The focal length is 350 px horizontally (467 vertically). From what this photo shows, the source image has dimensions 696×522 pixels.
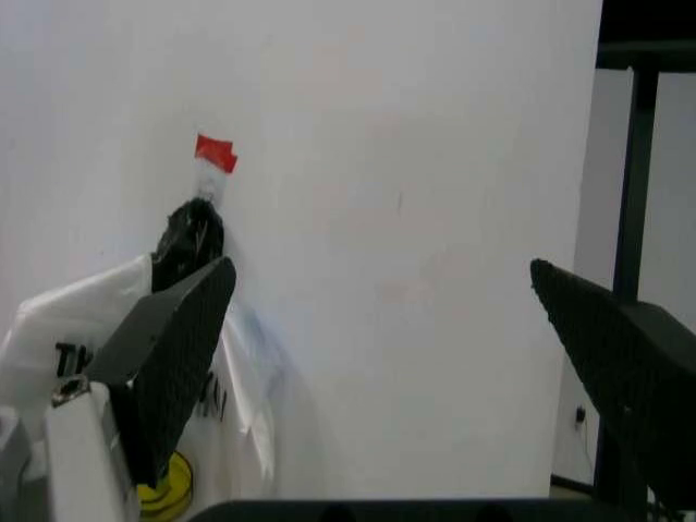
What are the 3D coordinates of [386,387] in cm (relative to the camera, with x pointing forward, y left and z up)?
(46.4, -5.0, -12.4)

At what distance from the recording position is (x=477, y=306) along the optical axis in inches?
18.78

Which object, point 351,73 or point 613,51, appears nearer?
point 351,73

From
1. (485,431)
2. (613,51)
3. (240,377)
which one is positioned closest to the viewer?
(240,377)

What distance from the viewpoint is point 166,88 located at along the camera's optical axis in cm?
49.5

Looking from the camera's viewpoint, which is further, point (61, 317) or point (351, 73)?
point (351, 73)

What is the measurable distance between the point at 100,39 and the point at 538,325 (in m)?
0.683

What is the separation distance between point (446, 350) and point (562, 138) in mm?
279

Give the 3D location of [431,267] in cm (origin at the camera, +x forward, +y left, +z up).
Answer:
(48.0, -11.3, -0.7)

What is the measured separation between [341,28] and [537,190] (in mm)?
325

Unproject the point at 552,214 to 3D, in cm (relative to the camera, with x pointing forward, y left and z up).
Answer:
(49.0, -28.4, 4.9)

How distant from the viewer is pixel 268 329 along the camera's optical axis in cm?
46.7

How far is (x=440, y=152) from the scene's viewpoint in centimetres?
49.4

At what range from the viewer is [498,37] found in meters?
0.510

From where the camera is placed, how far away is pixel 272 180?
1.594ft

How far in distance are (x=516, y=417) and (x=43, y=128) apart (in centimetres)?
71.4

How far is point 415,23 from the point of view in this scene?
20.05 inches

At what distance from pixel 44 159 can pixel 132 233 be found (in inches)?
5.94

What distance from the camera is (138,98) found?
19.41 inches

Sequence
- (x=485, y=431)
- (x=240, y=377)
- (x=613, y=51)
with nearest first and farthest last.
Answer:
(x=240, y=377), (x=485, y=431), (x=613, y=51)

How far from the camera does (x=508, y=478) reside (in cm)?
45.8

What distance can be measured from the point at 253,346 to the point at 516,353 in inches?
13.47

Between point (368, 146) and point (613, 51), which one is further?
point (613, 51)
